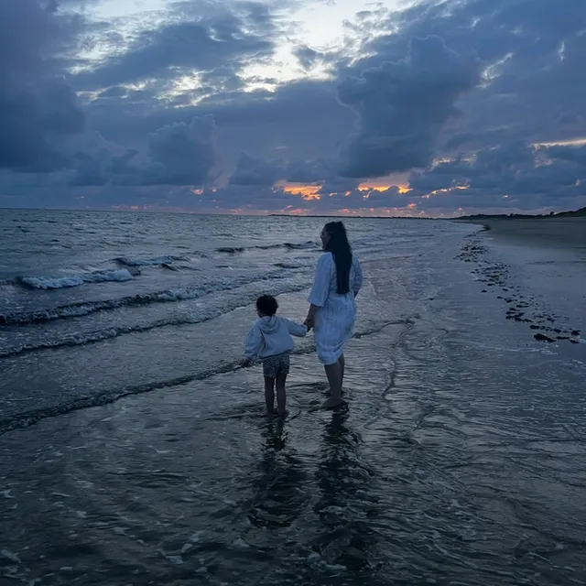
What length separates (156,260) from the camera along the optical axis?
28.7 m

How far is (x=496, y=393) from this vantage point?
7.11 metres

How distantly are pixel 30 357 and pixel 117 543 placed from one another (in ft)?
21.8

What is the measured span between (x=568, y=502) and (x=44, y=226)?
218 feet

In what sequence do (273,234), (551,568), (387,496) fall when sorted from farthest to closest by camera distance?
(273,234) → (387,496) → (551,568)

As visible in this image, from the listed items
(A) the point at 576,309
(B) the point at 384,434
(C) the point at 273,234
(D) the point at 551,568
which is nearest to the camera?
(D) the point at 551,568

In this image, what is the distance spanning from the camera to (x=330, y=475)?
4832mm

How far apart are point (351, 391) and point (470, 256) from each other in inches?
973

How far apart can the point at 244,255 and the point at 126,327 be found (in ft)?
74.2

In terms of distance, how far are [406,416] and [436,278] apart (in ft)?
49.1

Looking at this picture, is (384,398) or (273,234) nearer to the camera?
(384,398)

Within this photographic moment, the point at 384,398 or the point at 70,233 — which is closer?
the point at 384,398

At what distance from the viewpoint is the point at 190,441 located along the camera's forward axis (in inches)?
226

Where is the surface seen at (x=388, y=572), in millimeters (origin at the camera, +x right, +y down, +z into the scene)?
(614, 1796, 3457)

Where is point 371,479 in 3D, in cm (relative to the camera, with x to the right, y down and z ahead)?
(69, 164, 475)

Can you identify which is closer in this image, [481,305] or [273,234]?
[481,305]

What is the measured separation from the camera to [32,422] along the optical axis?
6.39 m

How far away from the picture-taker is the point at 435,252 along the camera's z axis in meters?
35.7

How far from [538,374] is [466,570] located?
5173 millimetres

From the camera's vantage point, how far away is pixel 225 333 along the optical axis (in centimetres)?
1151

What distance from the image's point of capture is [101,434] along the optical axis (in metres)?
6.01

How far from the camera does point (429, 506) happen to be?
426 cm

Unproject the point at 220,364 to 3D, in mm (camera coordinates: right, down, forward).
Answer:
(-1220, 1205, 9023)
